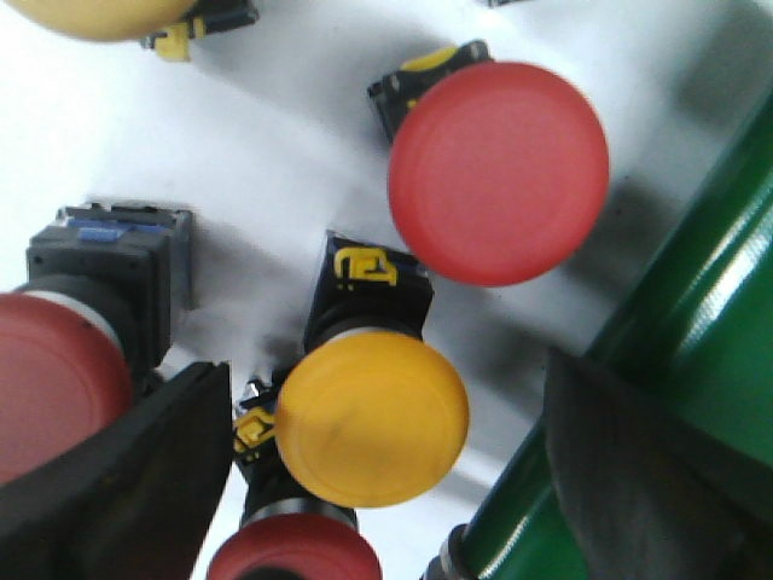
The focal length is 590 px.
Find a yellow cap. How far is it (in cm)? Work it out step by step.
Pixel: (375, 413)
Endpoints: (275, 419), (468, 419)
Size in the image = 468 - 275 = 193 px
Physical size ~ 3.8 cm
Distance = focal length * physical size / size in the image = 590 * 3.8 / 193 = 11.6 cm
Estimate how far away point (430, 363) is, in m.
0.113
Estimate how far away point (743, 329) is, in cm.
12.0
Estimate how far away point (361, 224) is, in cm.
17.9
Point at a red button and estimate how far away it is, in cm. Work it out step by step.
Pixel: (500, 168)
Endpoints: (498, 63), (498, 284)
Size in the image = 284 - 63 = 221 px
Physical size ~ 3.8 cm
Distance = focal length * physical size / size in the image = 590 * 3.8 / 221 = 10.1 cm
